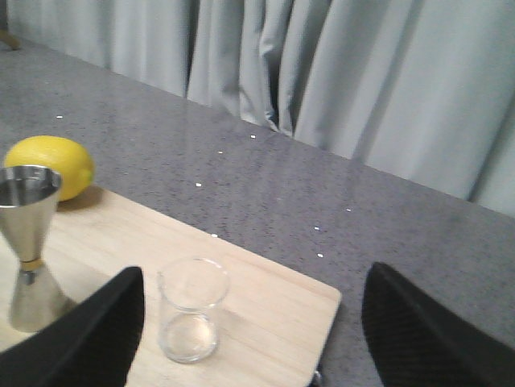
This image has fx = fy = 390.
> Quick check: is the lemon on the right side of the gripper? (Y/N)
N
> Is the jigger situated farther than 100 mm from the tips of the gripper's fingers, straight-line? (Y/N)
Y
> Looking at the lemon, would the jigger have to come closer to the camera or go farther from it to end up there?
farther
